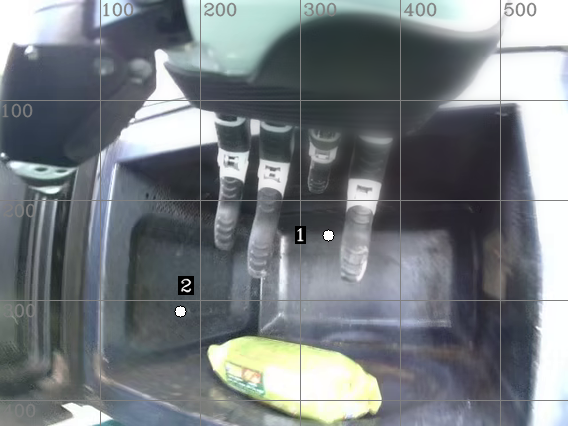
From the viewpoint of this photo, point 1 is 45.3 centimetres away.
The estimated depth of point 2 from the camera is 32.1 centimetres.
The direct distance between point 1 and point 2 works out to 22.4 centimetres.
